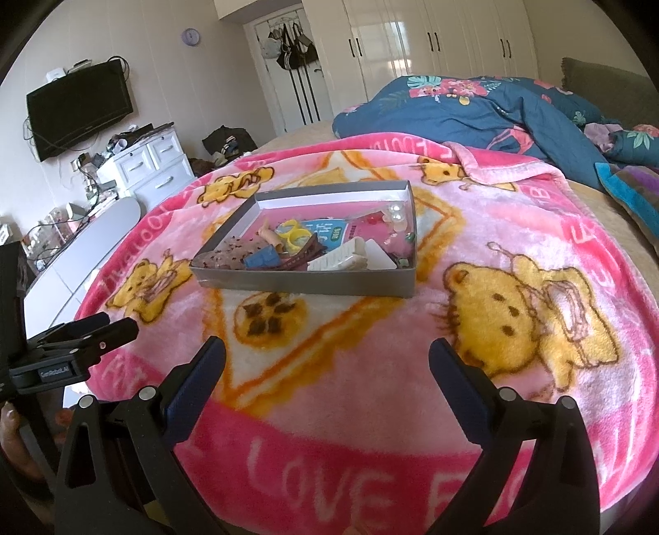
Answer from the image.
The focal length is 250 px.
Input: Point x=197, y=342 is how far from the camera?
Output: 25.9 cm.
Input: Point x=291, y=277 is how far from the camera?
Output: 27.9 cm.
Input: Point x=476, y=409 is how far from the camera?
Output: 6.1 cm.
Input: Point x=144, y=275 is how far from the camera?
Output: 42.0 cm.
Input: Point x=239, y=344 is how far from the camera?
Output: 24.9 cm.
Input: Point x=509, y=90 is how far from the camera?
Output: 37.4 cm.
